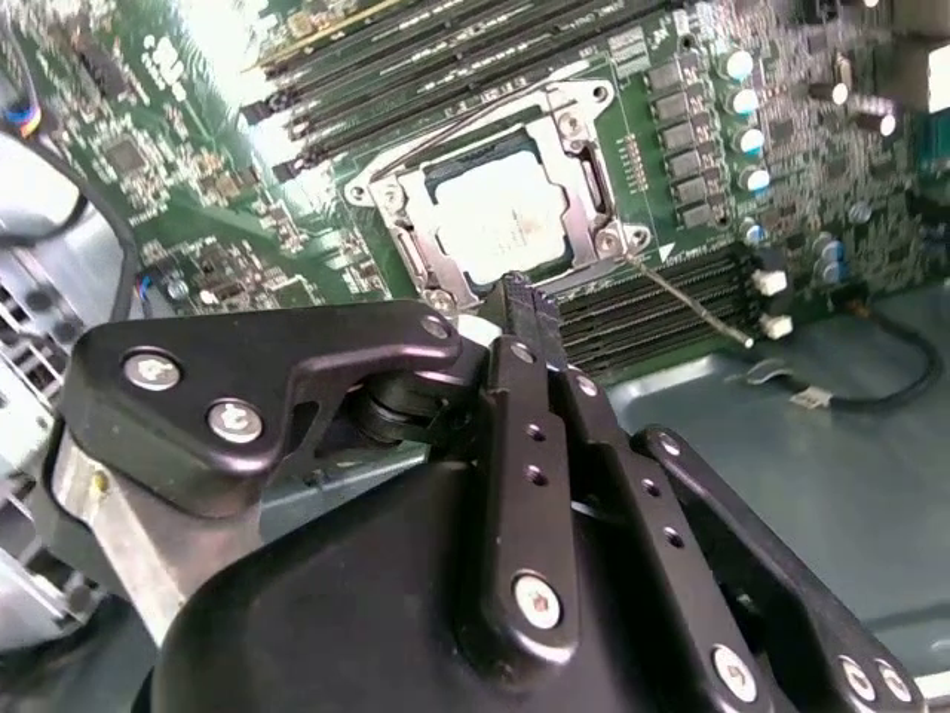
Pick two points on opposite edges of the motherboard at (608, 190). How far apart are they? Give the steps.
Physical size ~ 31.1 cm
Edges: (106, 190), (938, 190)
Size in pixels = 938 - 106 = 832 px
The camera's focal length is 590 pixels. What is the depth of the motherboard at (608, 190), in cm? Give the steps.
Distance = focal length * physical size / size in pixels = 590 * 31.1 / 832 = 22.1 cm
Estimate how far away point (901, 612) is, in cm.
13.8
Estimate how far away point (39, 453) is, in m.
0.185
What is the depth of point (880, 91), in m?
0.200
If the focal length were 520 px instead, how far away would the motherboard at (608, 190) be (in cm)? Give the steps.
Distance = focal length * physical size / size in pixels = 520 * 31.1 / 832 = 19.4 cm
